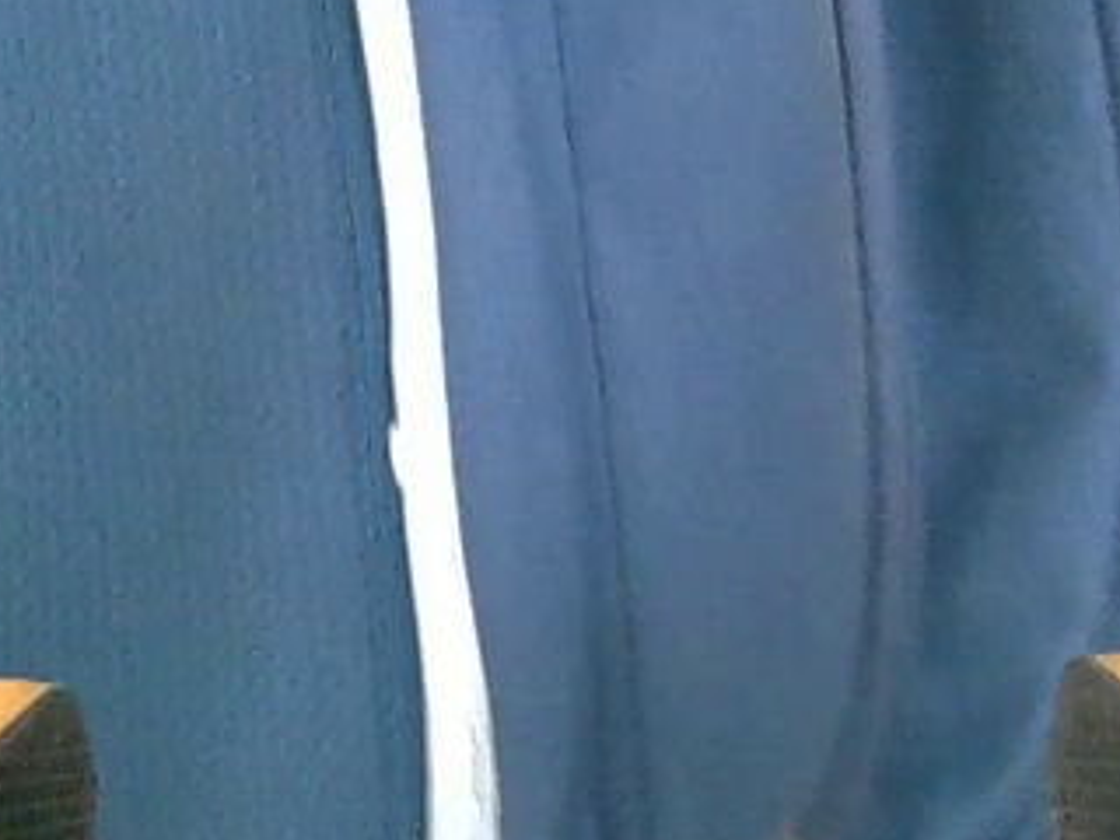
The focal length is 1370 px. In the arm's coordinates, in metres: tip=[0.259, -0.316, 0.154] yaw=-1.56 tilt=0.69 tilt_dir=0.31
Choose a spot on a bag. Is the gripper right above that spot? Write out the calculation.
Bag: pixel (526, 113)
Where the gripper would land: (675, 644)
Gap right in the picture ~ -0.015 m
Gap up in the picture ~ 0.057 m
Picture right, in the arm's axes = (cos(yaw), sin(yaw)) = (cos(-1.56), sin(-1.56)) = (0.011, -1.000)
Picture up, in the arm's axes = (-sin(yaw), cos(yaw)) = (1.000, 0.011)
Move = gap right * picture right + gap up * picture up = -0.015 * (0.011, -1.000) + 0.057 * (1.000, 0.011) = (0.057, 0.016) m
New position = tip + move = (0.259, -0.316) + (0.057, 0.016) = (0.316, -0.300) m
Distance to move = sqrt(0.057**2 + 0.016**2) = 0.059 m
Lined up (within 0.02 m)? 0.059 >= 0.02, so no
